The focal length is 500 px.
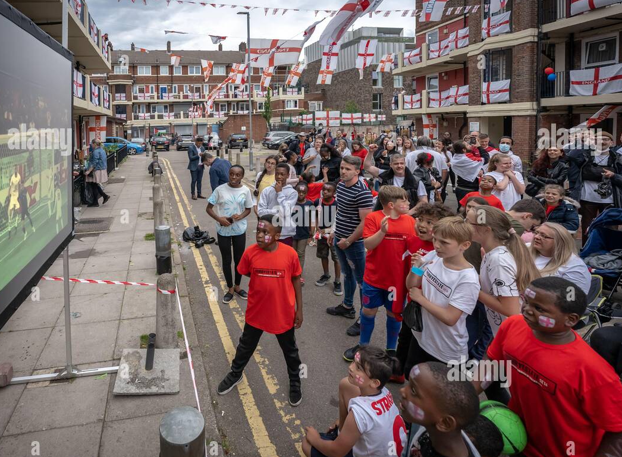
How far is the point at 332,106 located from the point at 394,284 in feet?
201

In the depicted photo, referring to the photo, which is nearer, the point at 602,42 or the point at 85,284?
the point at 85,284

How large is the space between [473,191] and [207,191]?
13.2 metres

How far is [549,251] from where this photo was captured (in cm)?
466

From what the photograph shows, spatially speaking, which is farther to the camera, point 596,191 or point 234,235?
point 596,191

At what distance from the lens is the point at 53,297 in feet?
25.0

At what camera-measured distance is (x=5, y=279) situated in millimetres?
3168

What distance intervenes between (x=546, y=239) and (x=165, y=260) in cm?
498

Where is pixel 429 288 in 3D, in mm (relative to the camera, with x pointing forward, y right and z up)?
(3870, 910, -466)

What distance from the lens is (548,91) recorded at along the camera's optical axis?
22541mm

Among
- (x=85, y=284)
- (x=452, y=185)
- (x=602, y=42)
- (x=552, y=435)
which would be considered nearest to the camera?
(x=552, y=435)

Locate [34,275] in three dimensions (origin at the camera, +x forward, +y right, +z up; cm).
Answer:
(378, -211, -36)

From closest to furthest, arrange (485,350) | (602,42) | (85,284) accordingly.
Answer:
(485,350) < (85,284) < (602,42)

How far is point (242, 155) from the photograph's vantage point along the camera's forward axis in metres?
40.3

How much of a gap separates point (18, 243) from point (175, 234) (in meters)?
9.01

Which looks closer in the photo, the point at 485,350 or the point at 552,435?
the point at 552,435

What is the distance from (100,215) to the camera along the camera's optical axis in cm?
1495

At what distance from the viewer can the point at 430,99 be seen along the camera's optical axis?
30776mm

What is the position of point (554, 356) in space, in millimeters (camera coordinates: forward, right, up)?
(2625, 1276, -675)

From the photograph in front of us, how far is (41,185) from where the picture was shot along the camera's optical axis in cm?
409

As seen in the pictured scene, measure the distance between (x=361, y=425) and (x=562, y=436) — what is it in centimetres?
108

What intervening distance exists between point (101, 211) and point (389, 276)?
12859 mm

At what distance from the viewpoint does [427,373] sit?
7.86 ft
